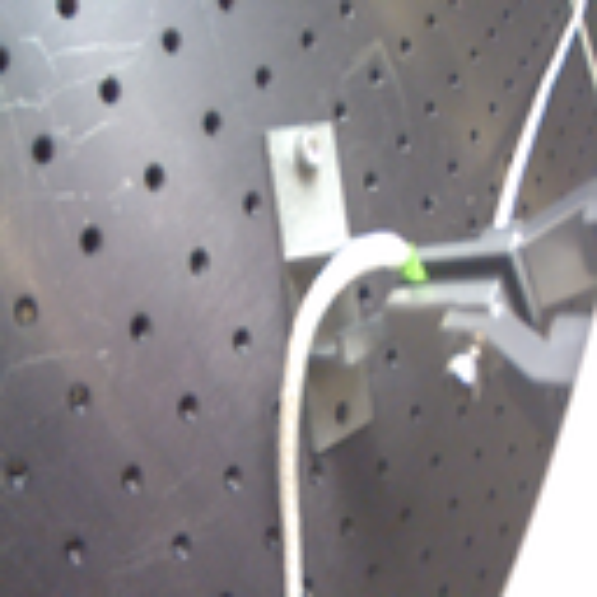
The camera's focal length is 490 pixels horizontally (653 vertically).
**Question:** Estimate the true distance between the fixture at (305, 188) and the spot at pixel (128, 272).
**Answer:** Roughly 6.7 cm in a straight line.

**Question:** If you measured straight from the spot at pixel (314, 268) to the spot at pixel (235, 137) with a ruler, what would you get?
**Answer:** My estimate is 4.2 cm.

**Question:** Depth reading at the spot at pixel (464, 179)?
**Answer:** 22.9 cm, roughly.

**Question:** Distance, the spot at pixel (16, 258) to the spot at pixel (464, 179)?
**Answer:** Looks like 19.6 cm.

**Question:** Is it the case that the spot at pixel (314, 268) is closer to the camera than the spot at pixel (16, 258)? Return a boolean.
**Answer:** False

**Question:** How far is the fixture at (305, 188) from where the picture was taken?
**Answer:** Maybe 17.3 cm.

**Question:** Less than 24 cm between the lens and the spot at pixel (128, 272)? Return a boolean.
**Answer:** True

